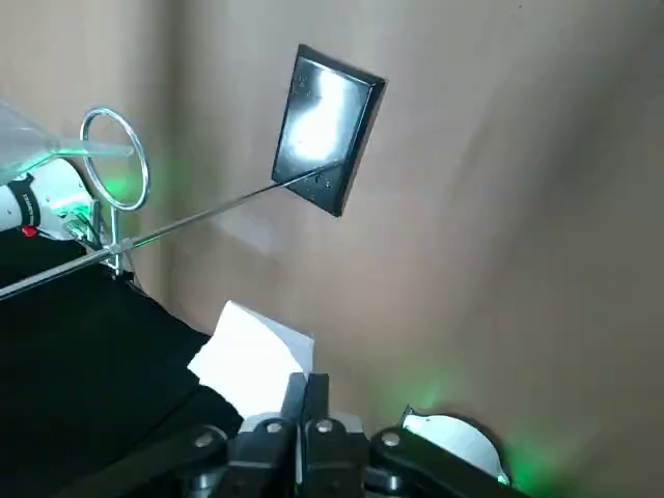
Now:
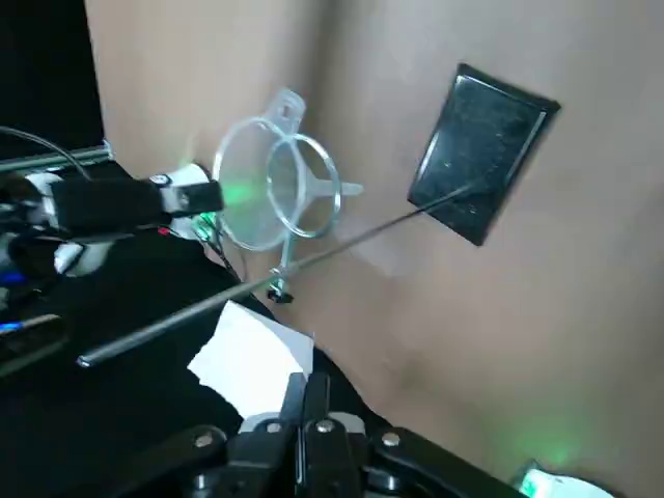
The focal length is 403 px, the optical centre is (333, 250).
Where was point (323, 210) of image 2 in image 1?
[197, 196]
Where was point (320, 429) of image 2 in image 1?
on the gripper
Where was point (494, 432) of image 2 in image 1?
[376, 388]
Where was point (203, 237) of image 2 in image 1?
[80, 236]
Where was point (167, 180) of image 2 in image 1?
[28, 177]
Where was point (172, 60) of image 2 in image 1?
[16, 44]
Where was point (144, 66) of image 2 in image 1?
out of view
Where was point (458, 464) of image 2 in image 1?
on the gripper
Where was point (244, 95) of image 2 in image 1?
[102, 83]
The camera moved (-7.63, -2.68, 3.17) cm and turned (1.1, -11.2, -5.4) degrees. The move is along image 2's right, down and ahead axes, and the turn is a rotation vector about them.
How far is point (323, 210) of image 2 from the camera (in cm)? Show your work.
Match in image 1: (197, 196)
Lens distortion: small
With the camera's turn undone = (197, 196) rotated by (-1.1, 11.2, 5.4) degrees = (285, 198)
Parallax in x = 285 − 323 = -38 px
Pixels from centre = 285 − 333 = -48 px
Depth = (focal length × move right − pixels from centre × move ahead) / parallax = (403 × (-7.63) − (-48) × 3.17) / (-38) = (-3074.89 − (-152.16)) / (-38) = -2922.73 / (-38) = 76.9 cm
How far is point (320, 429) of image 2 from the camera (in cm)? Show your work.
Match in image 1: it moves with the camera, so can't triangulate
Depth ≈ 10.7 cm
